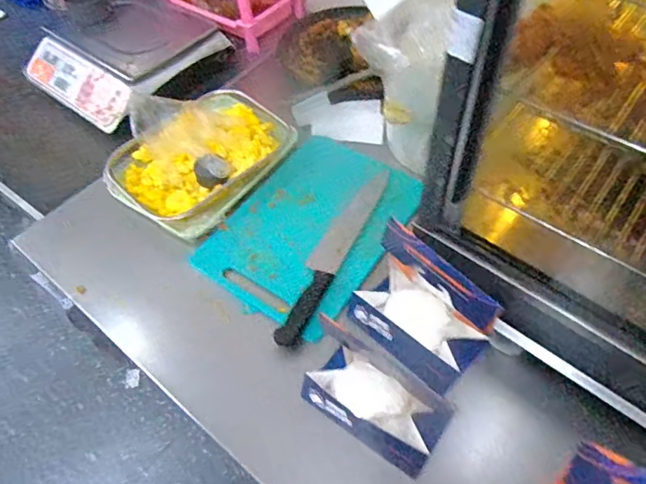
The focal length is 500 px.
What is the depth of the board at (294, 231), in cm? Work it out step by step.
Endpoints: (368, 155), (252, 309)
True size ≈ 31.4 cm
Apparent size = √((368 - 252)² + (309 - 155)²) = 193 px
Depth = focal length × true size / apparent size = 500 × 31.4 / 193 = 81.3 cm
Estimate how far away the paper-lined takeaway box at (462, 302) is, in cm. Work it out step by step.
Endpoints: (383, 233), (493, 324)
True size ≈ 18.7 cm
Apparent size = √((493 - 383)² + (324 - 233)²) = 143 px
Depth = focal length × true size / apparent size = 500 × 18.7 / 143 = 65.4 cm
